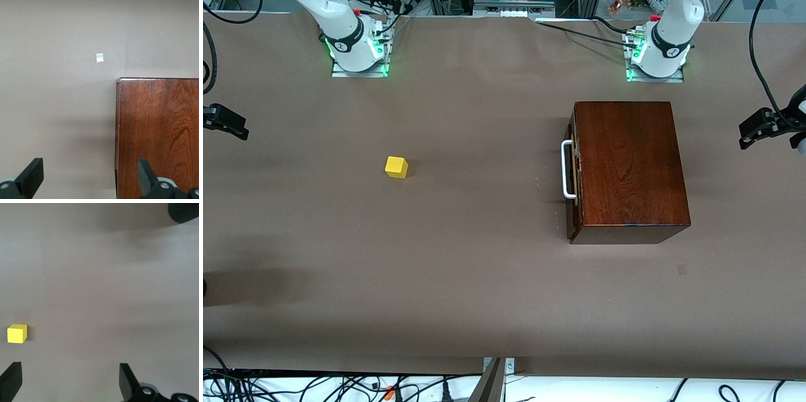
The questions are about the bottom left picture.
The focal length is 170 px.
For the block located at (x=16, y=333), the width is 0.06 m.
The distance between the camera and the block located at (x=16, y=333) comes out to 0.53 m.
